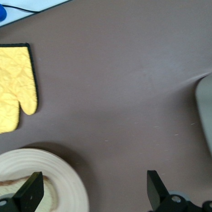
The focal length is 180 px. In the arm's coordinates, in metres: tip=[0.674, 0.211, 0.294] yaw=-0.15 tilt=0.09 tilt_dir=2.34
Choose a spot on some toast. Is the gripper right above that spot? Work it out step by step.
Toast: at (50, 196)
Spot straight below the gripper: (110, 125)
Offset right in the picture ≈ -0.152 m
Offset up in the picture ≈ -0.177 m
Picture right, in the arm's axes = (cos(yaw), sin(yaw)) = (cos(-0.15), sin(-0.15)) = (0.989, -0.149)
Picture up, in the arm's axes = (-sin(yaw), cos(yaw)) = (0.149, 0.989)
Move = offset right × picture right + offset up × picture up = -0.152 × (0.989, -0.149) + (-0.177) × (0.149, 0.989) = (-0.177, -0.152) m
New position = tip + move = (0.674, 0.211) + (-0.177, -0.152) = (0.497, 0.059) m
Distance to move = √((-0.177)² + (-0.152)²) = 0.233 m
Lined up (within 0.02 m)? 0.233 ≥ 0.02, so no
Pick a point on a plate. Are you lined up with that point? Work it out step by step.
Plate: at (69, 191)
Spot straight below the gripper: (110, 125)
Offset right in the picture ≈ -0.105 m
Offset up in the picture ≈ -0.164 m
Picture right, in the arm's axes = (cos(yaw), sin(yaw)) = (cos(-0.15), sin(-0.15)) = (0.989, -0.149)
Picture up, in the arm's axes = (-sin(yaw), cos(yaw)) = (0.149, 0.989)
Move = offset right × picture right + offset up × picture up = -0.105 × (0.989, -0.149) + (-0.164) × (0.149, 0.989) = (-0.128, -0.147) m
New position = tip + move = (0.674, 0.211) + (-0.128, -0.147) = (0.546, 0.064) m
Distance to move = √((-0.128)² + (-0.147)²) = 0.195 m
Lined up (within 0.02 m)? 0.195 ≥ 0.02, so no
